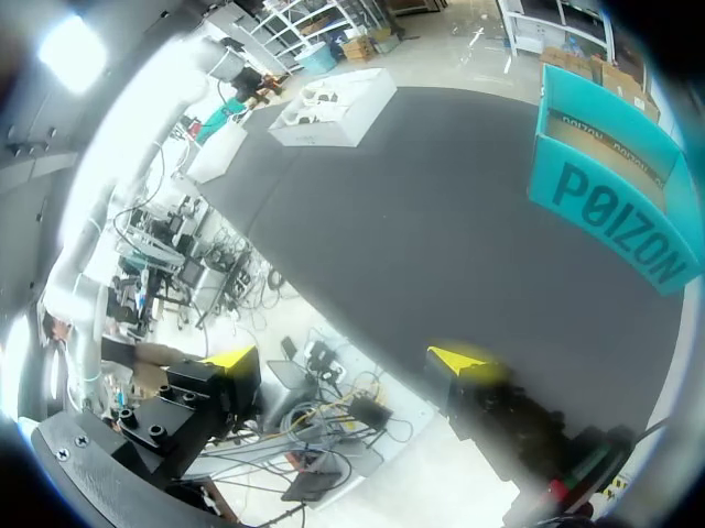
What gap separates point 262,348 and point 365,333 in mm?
1419

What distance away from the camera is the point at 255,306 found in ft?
5.735

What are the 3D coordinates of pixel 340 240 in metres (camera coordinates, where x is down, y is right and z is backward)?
(-0.057, -0.009, -0.500)

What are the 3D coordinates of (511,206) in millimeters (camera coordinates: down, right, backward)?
(-108, 297, -327)

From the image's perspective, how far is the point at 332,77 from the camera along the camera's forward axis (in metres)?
0.625

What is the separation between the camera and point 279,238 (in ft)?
2.019

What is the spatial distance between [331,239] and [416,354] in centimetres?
30.4

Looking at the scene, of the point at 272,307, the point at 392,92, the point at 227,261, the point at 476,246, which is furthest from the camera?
the point at 227,261

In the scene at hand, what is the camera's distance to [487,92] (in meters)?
0.407

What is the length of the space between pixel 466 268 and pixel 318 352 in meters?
0.974

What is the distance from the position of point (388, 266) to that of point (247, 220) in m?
0.553

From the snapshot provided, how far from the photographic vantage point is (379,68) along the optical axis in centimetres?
51.9

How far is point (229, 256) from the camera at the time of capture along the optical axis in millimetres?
2016

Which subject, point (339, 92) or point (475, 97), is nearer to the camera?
point (475, 97)

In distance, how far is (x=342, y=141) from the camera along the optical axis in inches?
23.10

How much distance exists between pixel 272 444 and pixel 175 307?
2749 millimetres

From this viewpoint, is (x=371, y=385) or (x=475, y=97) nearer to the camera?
(x=475, y=97)

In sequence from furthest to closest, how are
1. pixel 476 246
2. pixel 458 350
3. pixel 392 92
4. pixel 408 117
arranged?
pixel 392 92 → pixel 408 117 → pixel 476 246 → pixel 458 350

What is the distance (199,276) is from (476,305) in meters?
2.085

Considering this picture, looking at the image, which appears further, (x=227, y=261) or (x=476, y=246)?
(x=227, y=261)

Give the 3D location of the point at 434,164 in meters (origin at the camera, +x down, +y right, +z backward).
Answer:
(-0.218, 0.190, -0.436)

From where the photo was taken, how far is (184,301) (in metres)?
1.822

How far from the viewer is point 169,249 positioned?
5.912 ft
